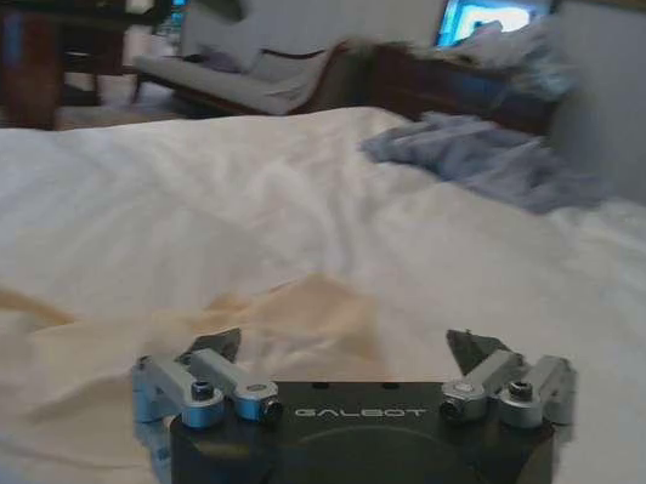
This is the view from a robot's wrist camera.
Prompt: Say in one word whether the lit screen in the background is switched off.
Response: No

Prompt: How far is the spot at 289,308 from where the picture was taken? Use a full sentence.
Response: The distance between the camera and the spot at 289,308 comes out to 348 mm.

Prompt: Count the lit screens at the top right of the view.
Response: One lit screen

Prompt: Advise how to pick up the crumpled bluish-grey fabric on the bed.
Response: Pinch a raised fold and lift gently

